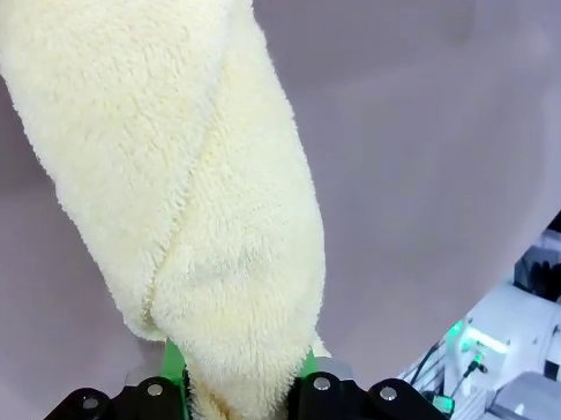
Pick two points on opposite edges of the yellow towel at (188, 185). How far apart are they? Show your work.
Real size ~ 6.1 cm
Edges: (77, 226), (301, 145)
Size in pixels = sqrt((301 - 77)**2 + (226 - 145)**2) = 238 px
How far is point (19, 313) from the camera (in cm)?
16.3
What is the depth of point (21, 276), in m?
0.161
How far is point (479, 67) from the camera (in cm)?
28.9
